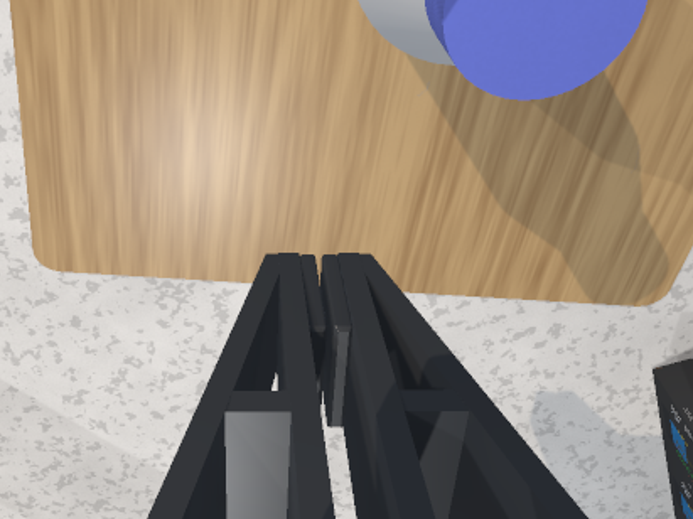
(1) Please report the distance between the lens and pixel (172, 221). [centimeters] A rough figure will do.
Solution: Pixel (172, 221) sits about 26 centimeters away.
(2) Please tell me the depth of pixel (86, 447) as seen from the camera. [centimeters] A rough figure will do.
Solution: 34 centimeters.
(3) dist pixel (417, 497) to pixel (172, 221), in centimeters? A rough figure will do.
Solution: 21 centimeters
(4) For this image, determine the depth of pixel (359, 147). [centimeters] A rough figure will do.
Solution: Depth: 25 centimeters.
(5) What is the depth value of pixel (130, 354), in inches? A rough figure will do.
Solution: It's about 12 inches away.
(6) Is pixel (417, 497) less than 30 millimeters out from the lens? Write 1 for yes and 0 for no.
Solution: 0
